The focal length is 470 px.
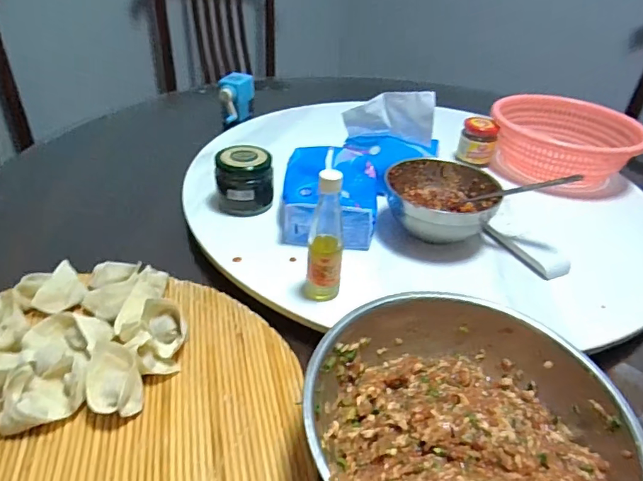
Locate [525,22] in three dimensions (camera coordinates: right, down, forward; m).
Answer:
(0.669, -0.713, 1.535)

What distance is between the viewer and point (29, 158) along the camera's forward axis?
0.671 metres

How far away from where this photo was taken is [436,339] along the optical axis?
42.7 centimetres

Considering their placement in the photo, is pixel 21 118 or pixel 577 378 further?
pixel 21 118

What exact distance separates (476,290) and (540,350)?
0.174 m

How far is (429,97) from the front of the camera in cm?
60.8

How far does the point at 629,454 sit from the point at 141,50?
64.99 inches

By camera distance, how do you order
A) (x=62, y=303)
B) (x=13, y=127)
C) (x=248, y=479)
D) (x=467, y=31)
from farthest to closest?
1. (x=467, y=31)
2. (x=13, y=127)
3. (x=62, y=303)
4. (x=248, y=479)

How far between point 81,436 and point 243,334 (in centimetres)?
15.6

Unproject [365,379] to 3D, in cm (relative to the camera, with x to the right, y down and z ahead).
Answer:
(3.7, 11.7, 39.5)

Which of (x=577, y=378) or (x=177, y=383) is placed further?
(x=177, y=383)

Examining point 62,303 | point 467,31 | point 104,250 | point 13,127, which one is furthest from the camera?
point 467,31

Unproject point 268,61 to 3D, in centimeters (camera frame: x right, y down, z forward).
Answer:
(-19.7, -65.9, 172.8)

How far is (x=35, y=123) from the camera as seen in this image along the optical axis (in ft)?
4.543

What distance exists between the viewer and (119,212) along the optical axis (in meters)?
0.761

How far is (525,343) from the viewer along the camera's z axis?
394mm

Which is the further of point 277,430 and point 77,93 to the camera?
point 77,93

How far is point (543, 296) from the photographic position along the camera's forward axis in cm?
52.9

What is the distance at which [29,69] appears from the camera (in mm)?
1340

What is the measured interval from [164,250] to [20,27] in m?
0.962

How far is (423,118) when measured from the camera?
2.032 ft

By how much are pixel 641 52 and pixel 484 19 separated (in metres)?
0.518
